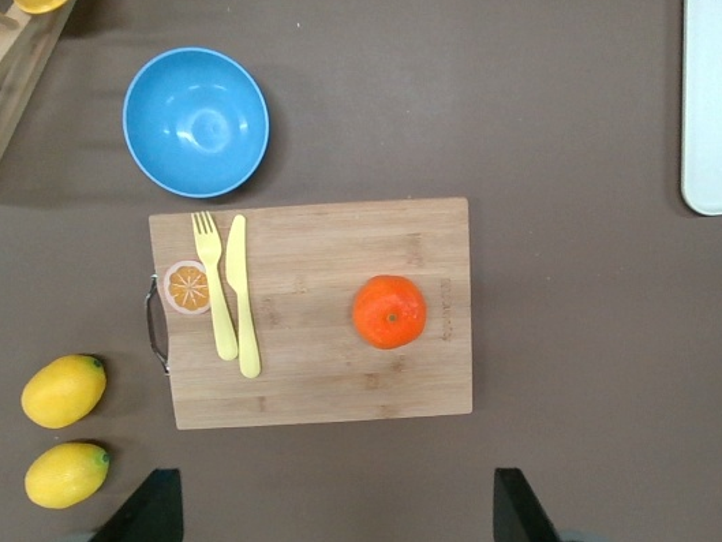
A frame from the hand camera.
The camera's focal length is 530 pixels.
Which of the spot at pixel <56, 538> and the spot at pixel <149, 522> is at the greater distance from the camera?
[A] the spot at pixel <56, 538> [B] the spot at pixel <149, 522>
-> [A]
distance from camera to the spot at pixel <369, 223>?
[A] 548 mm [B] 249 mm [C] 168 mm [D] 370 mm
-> [A]
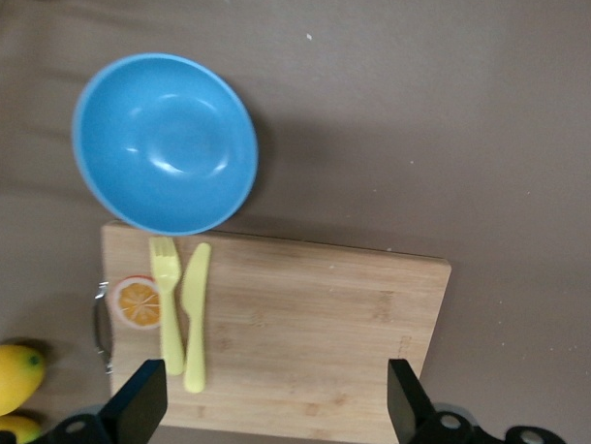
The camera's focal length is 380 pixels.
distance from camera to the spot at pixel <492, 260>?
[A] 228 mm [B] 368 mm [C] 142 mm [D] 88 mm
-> [B]
